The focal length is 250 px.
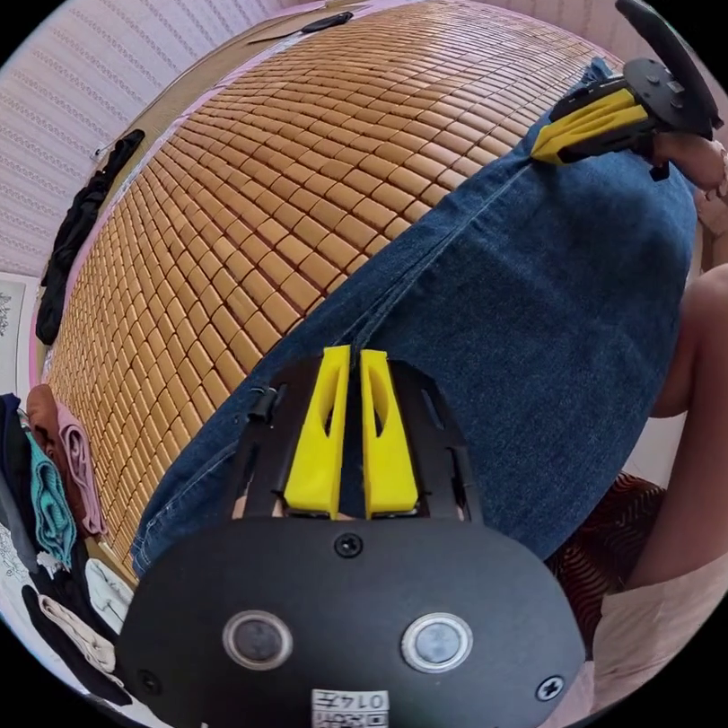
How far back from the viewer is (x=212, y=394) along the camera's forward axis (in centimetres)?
24.5

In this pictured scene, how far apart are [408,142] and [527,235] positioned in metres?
0.180

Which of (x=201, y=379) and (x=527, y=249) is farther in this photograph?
(x=201, y=379)

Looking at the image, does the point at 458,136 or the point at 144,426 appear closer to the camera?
the point at 458,136

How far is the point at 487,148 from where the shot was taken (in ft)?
0.646

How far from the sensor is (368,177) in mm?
231

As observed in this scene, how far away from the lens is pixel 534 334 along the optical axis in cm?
16.6

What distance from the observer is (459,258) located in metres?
0.184

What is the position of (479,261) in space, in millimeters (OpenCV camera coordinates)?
(94, -81, 180)

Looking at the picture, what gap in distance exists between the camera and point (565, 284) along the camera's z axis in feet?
0.537

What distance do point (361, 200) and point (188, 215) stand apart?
0.285 meters

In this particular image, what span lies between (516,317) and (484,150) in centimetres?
20.3

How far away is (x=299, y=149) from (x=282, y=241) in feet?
0.520

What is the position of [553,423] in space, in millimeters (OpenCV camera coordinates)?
(143, 47, 157)

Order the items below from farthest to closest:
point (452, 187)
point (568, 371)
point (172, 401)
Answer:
point (172, 401), point (452, 187), point (568, 371)

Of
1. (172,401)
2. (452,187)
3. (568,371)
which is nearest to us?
(568,371)

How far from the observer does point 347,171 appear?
238mm

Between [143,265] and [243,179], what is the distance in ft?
0.760

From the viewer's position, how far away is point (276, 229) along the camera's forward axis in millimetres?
253

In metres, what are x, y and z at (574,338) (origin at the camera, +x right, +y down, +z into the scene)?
(0.168, -0.017, 0.158)

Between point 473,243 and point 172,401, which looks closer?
point 473,243

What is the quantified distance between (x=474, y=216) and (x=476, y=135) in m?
0.140

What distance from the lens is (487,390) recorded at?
0.170 metres
